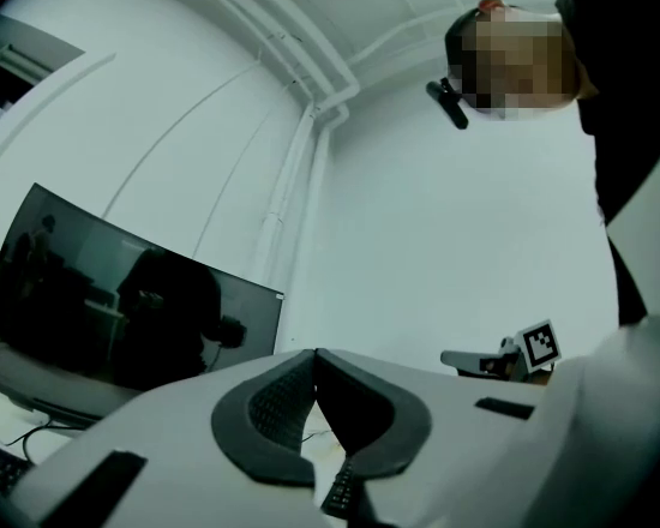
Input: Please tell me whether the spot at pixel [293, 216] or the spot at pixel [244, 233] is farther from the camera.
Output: the spot at pixel [293, 216]
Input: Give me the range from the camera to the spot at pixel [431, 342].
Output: 25.0 in
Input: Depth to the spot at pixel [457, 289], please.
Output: 25.6 in
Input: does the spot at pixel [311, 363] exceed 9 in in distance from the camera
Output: nope
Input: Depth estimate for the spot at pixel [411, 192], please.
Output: 37.3 in
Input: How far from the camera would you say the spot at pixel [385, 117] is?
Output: 53.5 in
